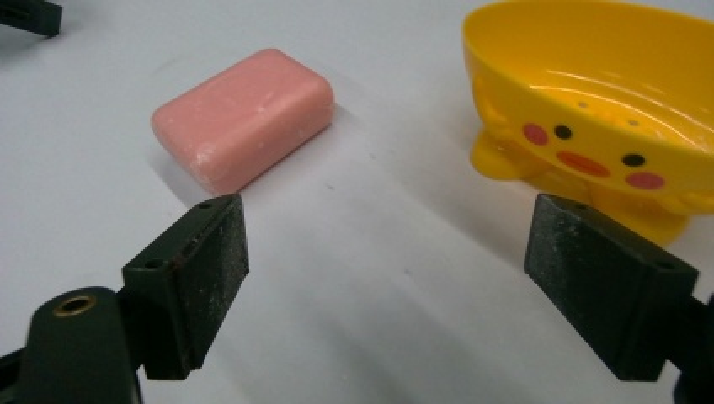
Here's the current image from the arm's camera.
1. the pink soap bar at pixel column 245, row 118 how wide
Use m. Answer in JSON.
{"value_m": 0.052}
2. How long is the pink soap bar at pixel column 245, row 118 from one end to the other? Use m. Answer in JSON.
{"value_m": 0.076}
3. How far does the pink soap bar at pixel column 245, row 118 sit from the orange-yellow dish at pixel column 591, row 69? Use m. Answer in JSON.
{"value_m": 0.153}
